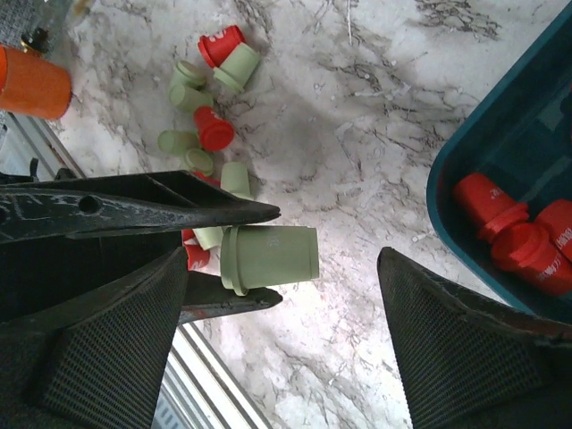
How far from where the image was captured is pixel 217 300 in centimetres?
16.5

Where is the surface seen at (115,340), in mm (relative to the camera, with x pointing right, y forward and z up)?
(-43, 87, -31)

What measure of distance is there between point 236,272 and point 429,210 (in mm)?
130

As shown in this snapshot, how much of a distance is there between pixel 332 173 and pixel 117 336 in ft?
0.827

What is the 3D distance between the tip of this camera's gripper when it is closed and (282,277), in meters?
0.011

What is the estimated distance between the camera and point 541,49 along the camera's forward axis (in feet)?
0.622

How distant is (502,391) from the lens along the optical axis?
0.212ft

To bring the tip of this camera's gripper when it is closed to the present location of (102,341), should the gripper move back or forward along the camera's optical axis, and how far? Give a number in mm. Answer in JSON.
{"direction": "back", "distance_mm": 68}

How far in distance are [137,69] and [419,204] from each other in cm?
38.6

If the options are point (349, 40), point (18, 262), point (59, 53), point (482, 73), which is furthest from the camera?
point (59, 53)

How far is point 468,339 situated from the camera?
7.6 cm

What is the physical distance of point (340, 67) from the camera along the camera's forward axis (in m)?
0.314

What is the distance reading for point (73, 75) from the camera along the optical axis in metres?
0.518

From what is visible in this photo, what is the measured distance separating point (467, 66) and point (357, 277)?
18.8cm

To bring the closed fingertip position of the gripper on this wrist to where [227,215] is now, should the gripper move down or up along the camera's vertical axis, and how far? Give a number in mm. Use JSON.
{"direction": "up", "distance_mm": 18}

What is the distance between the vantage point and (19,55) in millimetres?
459

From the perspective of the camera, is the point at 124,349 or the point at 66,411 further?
the point at 124,349

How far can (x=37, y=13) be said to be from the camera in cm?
52.3

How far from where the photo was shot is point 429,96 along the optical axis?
0.912 feet

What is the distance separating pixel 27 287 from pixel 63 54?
0.526 metres

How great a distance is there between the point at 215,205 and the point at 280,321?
19.5 centimetres

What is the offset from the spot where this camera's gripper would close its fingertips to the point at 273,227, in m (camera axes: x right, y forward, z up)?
(-0.001, 0.011, 0.013)

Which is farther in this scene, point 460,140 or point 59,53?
point 59,53

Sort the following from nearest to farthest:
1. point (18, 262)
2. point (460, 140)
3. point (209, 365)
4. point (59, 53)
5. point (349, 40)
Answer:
point (18, 262)
point (460, 140)
point (349, 40)
point (209, 365)
point (59, 53)

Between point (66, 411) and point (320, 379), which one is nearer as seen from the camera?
point (66, 411)

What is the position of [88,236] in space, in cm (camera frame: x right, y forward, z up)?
(-8.6, 15.0, -0.9)

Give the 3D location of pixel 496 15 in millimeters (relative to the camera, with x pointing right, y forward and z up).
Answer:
(154, 257, 149)
